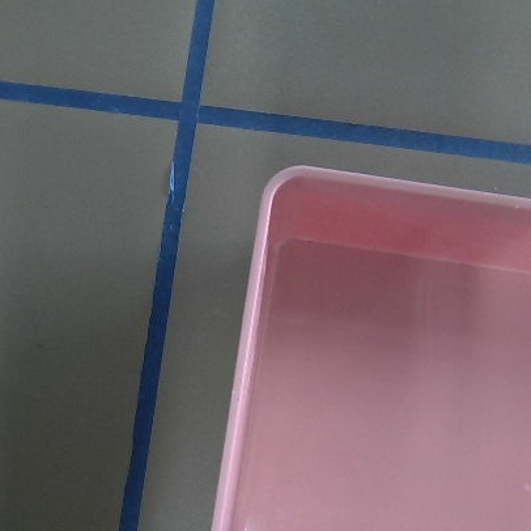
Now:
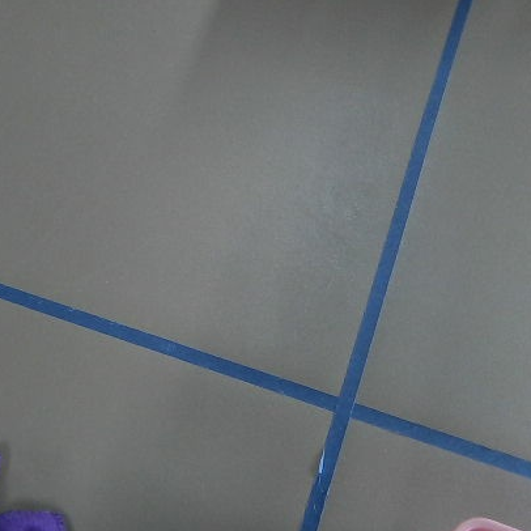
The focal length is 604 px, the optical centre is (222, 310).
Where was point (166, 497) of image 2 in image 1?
[11, 250]
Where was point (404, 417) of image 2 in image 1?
[258, 110]
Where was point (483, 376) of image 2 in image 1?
[343, 42]
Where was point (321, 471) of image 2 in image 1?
[173, 188]
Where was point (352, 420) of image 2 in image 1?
[199, 125]
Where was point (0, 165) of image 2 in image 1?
out of view
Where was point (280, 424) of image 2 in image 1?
[120, 147]
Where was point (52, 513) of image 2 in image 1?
out of view
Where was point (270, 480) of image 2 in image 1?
[118, 209]
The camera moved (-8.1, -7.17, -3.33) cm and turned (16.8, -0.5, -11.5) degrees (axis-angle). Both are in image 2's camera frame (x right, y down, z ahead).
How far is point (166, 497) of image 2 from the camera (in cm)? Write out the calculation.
Same point in image 1: (11, 250)
Lens distortion: small
Without the rotation = (11, 250) rotated by (-16.8, 0.5, 11.5) degrees = (14, 387)
Disparity in x = 14 - 166 = -152 px
Pixels from centre = 14 - 222 = -208 px
Depth = (focal length * move right - pixels from centre * move ahead) / disparity = (604 * (-8.1) - (-208) * (-3.33)) / (-152) = (-4892.4 - 692.64) / (-152) = -5585.04 / (-152) = 36.7 cm
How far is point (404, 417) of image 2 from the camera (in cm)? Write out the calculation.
Same point in image 1: (258, 110)
Lens distortion: small
Without the rotation = (258, 110) rotated by (-16.8, 0.5, 11.5) degrees = (281, 304)
Disparity in x = 281 - 404 = -123 px
Pixels from centre = 281 - 222 = 59 px
Depth = (focal length * move right - pixels from centre * move ahead) / disparity = (604 * (-8.1) - 59 * (-3.33)) / (-123) = (-4892.4 - (-196.47)) / (-123) = -4695.93 / (-123) = 38.2 cm
